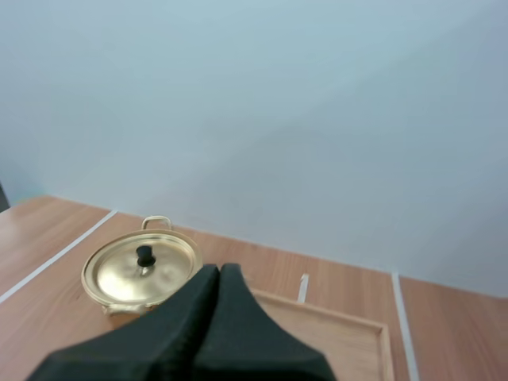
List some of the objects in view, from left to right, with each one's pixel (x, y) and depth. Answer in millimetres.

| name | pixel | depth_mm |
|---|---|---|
| gold pot with lid | [135, 272] | 440 |
| wooden tray | [355, 348] | 431 |

